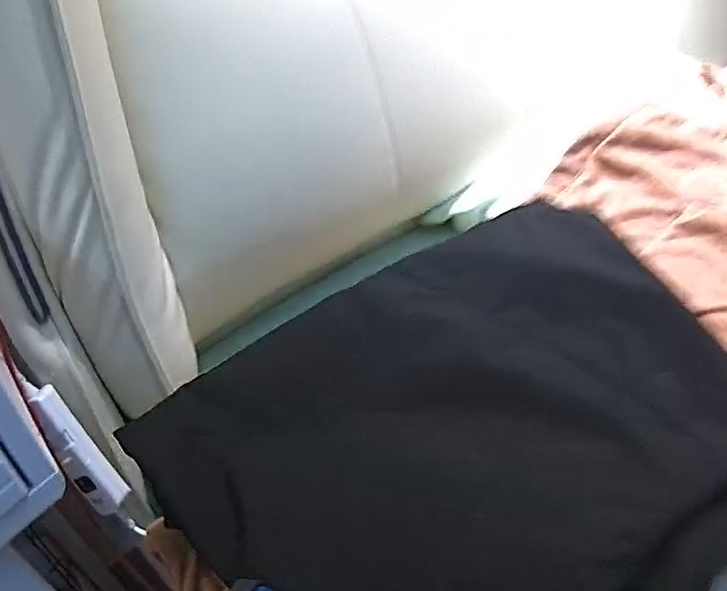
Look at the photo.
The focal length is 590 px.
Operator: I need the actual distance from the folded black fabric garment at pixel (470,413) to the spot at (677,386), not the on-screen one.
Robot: Roughly 0.123 metres
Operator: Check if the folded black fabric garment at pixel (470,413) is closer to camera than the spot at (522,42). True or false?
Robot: True
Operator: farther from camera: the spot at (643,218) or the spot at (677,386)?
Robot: The spot at (643,218)
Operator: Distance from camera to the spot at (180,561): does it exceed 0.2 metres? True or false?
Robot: True
